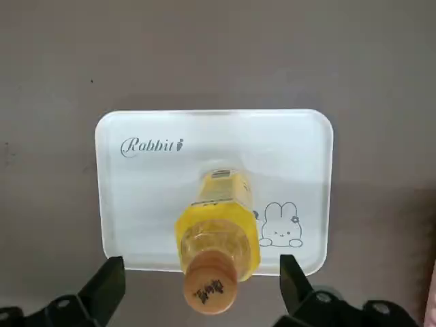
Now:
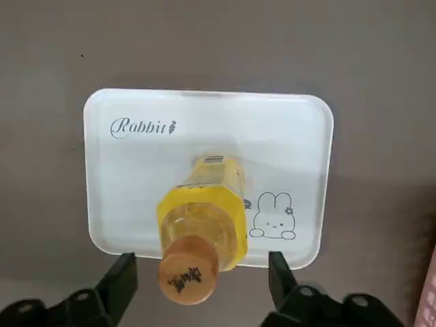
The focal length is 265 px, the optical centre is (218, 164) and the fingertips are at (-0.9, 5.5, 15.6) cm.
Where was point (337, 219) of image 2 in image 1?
[341, 225]
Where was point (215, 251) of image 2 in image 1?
[233, 263]
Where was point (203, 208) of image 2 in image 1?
[219, 224]
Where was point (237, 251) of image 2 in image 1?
[251, 261]
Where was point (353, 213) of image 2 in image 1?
[356, 219]
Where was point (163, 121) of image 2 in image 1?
[170, 139]
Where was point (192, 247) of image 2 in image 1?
[213, 261]
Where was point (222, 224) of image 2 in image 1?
[237, 238]
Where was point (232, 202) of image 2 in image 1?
[244, 217]
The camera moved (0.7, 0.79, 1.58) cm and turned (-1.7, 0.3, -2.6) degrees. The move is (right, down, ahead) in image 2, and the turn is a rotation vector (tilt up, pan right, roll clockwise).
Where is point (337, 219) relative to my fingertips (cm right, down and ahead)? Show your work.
In image 1: (341, 225)
Lens distortion: small
With the camera's turn undone = (341, 225) rotated by (1.7, -0.3, 2.6) degrees = (336, 222)
Disparity in y = 222 - 219 = 3 px, too small to triangulate
Estimated depth ≈ 33.4 cm
Right of the camera = (x - centre x) * depth / focal length = (337 - 218) * 33.4 / 265 = 15.0 cm
Down from the camera = (y - centre y) * depth / focal length = (219 - 164) * 33.4 / 265 = 6.9 cm
Offset = (right, down, depth) - fingertips = (15.0, 6.9, 33.4) - (-0.9, 5.5, 15.6) = (15.9, 1.4, 17.8) cm
Between the fingers? no
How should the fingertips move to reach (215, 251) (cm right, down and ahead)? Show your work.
In image 1: (233, 263)
Lens distortion: small
With the camera's turn undone = (233, 263) rotated by (1.7, -0.3, 2.6) degrees = (227, 255)
Disparity in x = 227 - 215 = 12 px
Pixels from centre = 227 - 218 = 9 px
Depth = (focal length * move right - pixels from centre * move ahead) / disparity = (265 * 0.7 - 9 * 1.58) / 12 = (185.5 - 14.22) / 12 = 171.28 / 12 = 14.3 cm
Right of the camera = (x - centre x) * depth / focal length = (215 - 218) * 14.3 / 265 = -0.2 cm
Down from the camera = (y - centre y) * depth / focal length = (251 - 164) * 14.3 / 265 = 4.7 cm
Offset = (right, down, depth) - fingertips = (-0.2, 4.7, 14.3) - (-0.9, 5.5, 15.6) = (0.7, -0.8, -1.3) cm
Between the fingers? yes
